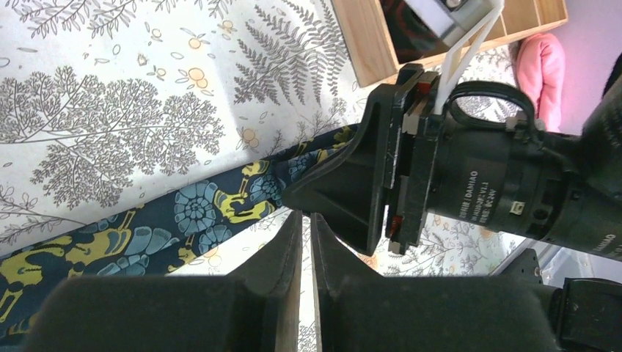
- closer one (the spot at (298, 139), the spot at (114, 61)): the spot at (114, 61)
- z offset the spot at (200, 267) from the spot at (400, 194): 2 inches
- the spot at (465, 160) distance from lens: 6 inches
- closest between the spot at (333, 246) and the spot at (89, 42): the spot at (333, 246)
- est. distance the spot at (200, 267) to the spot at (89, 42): 7 inches
